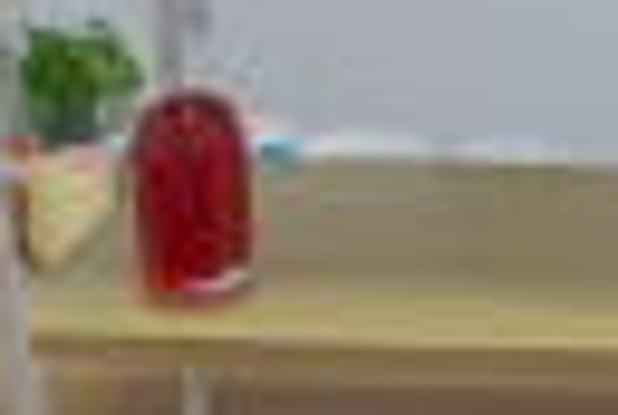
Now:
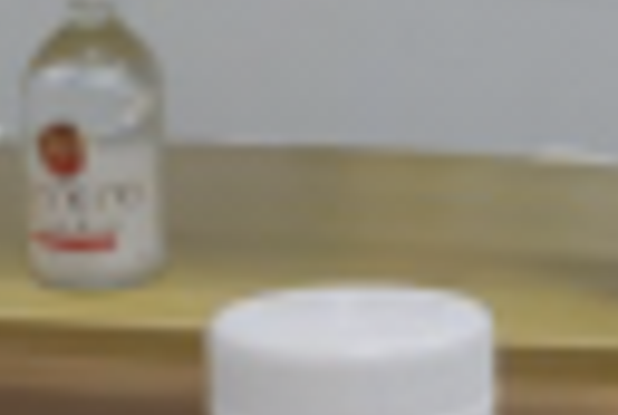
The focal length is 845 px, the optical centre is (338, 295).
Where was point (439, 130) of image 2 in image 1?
[577, 107]
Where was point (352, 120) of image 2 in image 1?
[493, 98]
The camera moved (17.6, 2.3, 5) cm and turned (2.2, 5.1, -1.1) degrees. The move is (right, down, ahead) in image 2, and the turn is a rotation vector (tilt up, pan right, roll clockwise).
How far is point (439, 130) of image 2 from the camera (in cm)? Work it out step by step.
In image 1: (577, 107)
Lens distortion: too large to triangulate
Depth: about 204.2 cm
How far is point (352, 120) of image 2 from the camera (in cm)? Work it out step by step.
In image 1: (493, 98)
Lens distortion: too large to triangulate
Depth: about 203.9 cm
